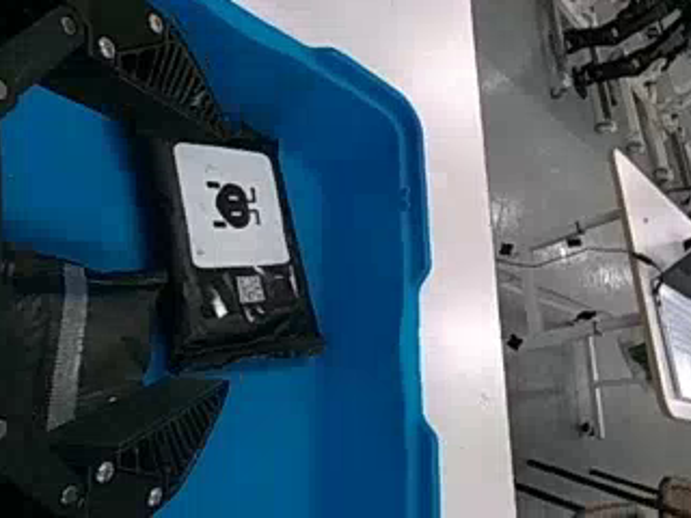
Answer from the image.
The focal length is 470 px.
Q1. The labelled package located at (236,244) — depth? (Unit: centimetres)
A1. 25.0 centimetres

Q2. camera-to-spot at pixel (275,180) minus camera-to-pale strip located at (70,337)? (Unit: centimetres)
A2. 9.2 centimetres

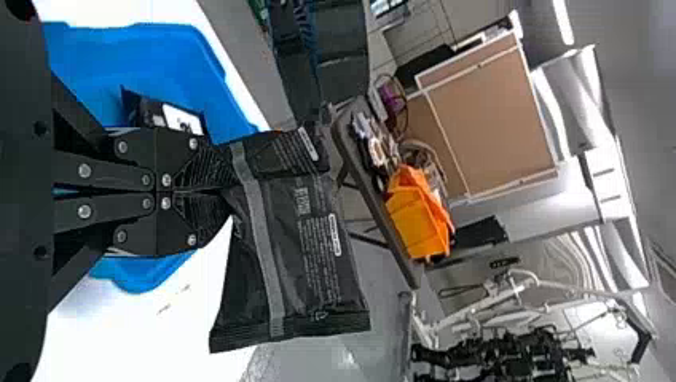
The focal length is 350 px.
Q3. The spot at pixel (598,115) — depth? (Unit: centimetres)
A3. 379.6 centimetres

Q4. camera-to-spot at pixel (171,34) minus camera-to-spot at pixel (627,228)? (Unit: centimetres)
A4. -361.7 centimetres

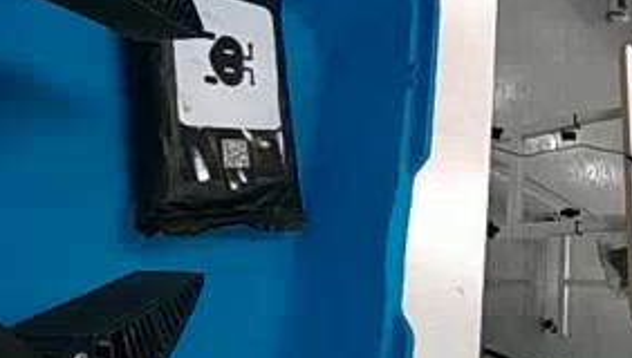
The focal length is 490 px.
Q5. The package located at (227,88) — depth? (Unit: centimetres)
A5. 23.8 centimetres

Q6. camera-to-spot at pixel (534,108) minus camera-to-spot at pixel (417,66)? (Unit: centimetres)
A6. 191.0 centimetres

